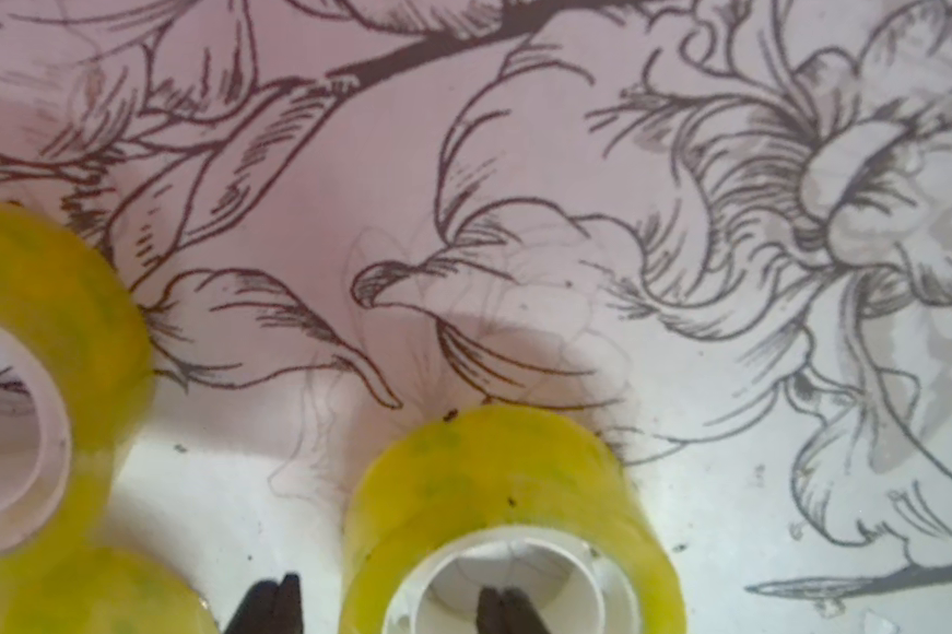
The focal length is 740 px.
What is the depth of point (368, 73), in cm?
9.6
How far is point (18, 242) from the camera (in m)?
0.095
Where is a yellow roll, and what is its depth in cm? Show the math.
Position in the image: (512, 474)
Edge pixels: (339, 626), (660, 544)
Apparent size = √((660 - 339)² + (626 - 544)²) = 331 px
True size ≈ 4.1 cm
Distance = focal length × true size / apparent size = 740 × 4.1 / 331 = 9.2 cm
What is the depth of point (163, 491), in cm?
11.3
